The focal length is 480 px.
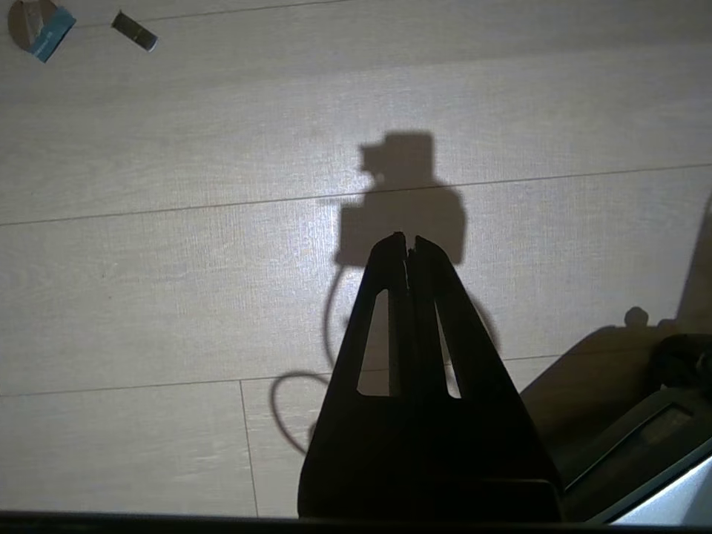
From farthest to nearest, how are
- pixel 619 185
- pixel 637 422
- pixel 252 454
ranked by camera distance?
1. pixel 252 454
2. pixel 619 185
3. pixel 637 422

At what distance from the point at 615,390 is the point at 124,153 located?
613 mm

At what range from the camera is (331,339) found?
549mm

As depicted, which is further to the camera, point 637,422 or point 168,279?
point 168,279

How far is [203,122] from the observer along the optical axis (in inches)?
20.61

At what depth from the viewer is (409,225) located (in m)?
0.530

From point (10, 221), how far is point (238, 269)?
265mm

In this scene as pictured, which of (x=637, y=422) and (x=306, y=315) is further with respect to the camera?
(x=306, y=315)

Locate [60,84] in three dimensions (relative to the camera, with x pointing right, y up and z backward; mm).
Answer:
(-318, 197, -523)

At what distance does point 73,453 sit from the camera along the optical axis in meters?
0.584

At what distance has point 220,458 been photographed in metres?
0.574

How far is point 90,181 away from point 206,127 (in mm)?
145

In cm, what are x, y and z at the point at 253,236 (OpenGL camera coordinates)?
(-11.4, 3.3, -53.8)

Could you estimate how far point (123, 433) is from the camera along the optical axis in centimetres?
57.6

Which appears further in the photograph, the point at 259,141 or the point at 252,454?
the point at 252,454

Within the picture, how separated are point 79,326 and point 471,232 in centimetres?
46.2

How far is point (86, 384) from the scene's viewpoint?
57.2 cm

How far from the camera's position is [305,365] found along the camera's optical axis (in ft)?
1.821

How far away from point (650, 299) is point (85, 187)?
642mm

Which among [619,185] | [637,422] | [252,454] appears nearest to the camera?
[637,422]

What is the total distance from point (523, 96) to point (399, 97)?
0.433 ft

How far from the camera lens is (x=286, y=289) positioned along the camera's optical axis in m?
0.545

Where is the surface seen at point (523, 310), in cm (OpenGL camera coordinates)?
(18.9, -4.9, -53.8)
